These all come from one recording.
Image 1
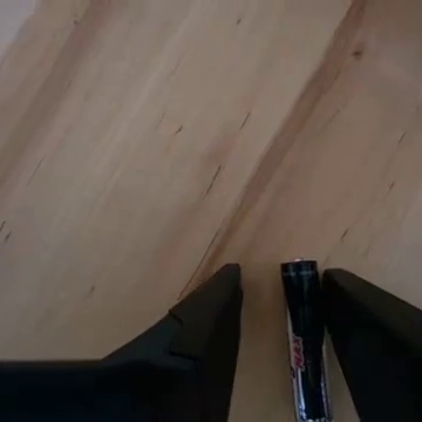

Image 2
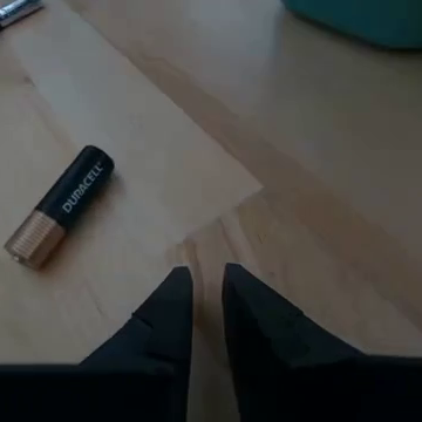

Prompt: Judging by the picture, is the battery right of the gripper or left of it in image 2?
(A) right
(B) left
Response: B

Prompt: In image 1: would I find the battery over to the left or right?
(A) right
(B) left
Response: A

